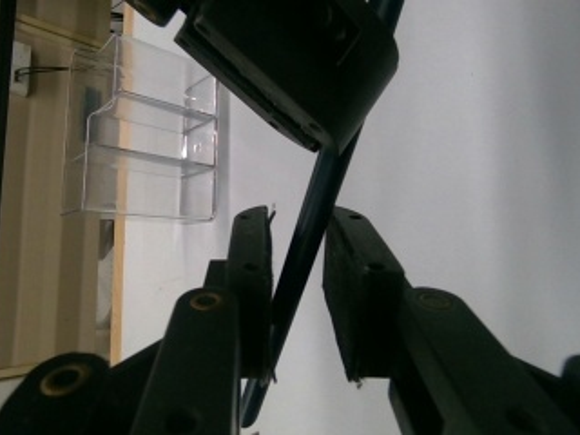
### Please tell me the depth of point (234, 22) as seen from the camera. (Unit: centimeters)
Around 6.8 cm.

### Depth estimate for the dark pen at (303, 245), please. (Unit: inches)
Close to 3.2 in.

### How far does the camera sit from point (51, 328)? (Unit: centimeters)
122.0 cm or so.

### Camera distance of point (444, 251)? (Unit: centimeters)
About 17.4 cm from the camera.

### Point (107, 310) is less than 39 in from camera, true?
no

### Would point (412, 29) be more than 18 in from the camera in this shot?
no

